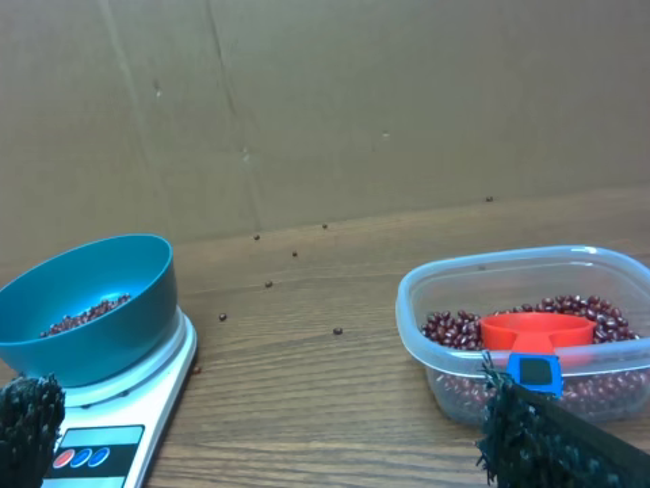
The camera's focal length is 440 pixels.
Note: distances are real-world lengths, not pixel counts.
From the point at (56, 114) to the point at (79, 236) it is 19.6 cm.
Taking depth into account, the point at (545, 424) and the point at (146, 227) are 66.4 cm apart.
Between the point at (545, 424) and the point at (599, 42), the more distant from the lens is the point at (599, 42).
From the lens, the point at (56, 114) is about 59.1 cm away.
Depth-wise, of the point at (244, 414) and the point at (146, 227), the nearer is the point at (244, 414).
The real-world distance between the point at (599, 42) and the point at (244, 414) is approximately 54.0 cm.
